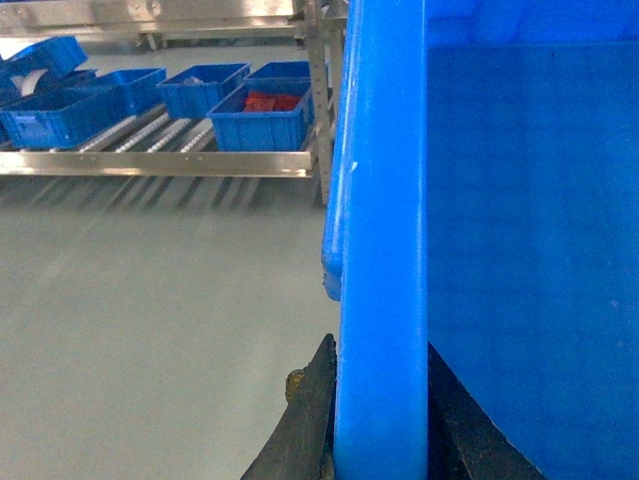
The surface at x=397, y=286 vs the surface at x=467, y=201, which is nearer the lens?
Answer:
the surface at x=397, y=286
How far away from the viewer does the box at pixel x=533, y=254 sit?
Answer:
23.2 cm
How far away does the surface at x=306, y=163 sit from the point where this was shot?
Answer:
157.5 cm
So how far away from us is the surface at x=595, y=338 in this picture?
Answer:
21.2 cm
